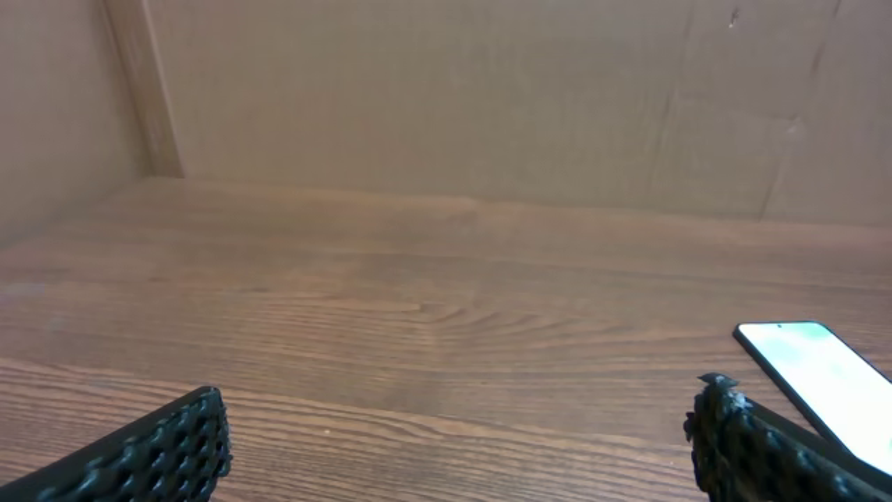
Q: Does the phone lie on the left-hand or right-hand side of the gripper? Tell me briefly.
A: The lateral correction needed for the phone is to the right.
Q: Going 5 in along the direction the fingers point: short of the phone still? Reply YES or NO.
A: YES
